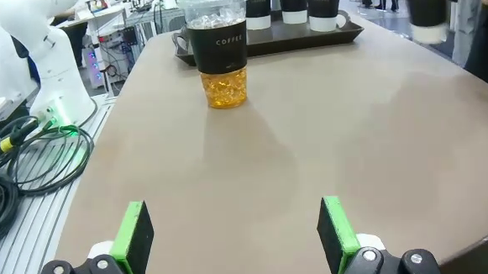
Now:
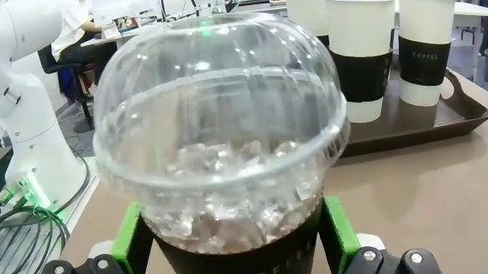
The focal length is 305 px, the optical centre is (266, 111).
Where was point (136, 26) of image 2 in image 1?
[106, 7]
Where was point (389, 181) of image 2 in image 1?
[294, 60]
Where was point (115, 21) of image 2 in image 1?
[87, 3]
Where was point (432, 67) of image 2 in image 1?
[327, 6]
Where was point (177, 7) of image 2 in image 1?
out of view
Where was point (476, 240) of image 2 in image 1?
[338, 76]
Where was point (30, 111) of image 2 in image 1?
[60, 53]
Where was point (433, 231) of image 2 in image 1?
[314, 73]
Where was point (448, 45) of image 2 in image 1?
out of view
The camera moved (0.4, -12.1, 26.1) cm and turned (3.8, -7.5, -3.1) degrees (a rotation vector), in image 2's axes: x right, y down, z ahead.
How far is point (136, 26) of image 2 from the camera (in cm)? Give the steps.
Same point in image 1: (106, 7)
Lens distortion: too large to triangulate
Depth: about 193.9 cm
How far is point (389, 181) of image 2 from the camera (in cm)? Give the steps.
Same point in image 1: (294, 60)
Lens distortion: too large to triangulate
Depth: about 27.8 cm
